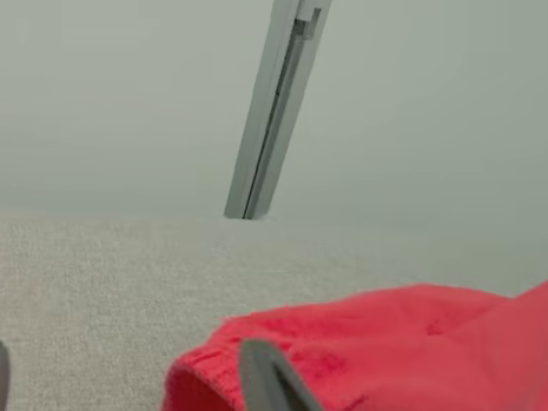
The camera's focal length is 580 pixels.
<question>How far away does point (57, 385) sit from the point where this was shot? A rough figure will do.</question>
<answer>23 centimeters</answer>
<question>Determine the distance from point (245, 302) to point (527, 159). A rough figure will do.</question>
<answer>71 centimeters</answer>
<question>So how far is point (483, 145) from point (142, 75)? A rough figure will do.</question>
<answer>49 centimeters</answer>
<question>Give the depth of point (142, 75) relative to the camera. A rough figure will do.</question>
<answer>69 centimeters</answer>
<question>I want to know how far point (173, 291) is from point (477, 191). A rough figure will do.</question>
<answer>70 centimeters</answer>
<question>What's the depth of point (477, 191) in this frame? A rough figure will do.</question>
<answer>94 centimeters</answer>
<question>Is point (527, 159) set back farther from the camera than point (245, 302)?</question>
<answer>Yes</answer>
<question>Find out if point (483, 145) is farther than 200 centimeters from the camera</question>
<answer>No</answer>
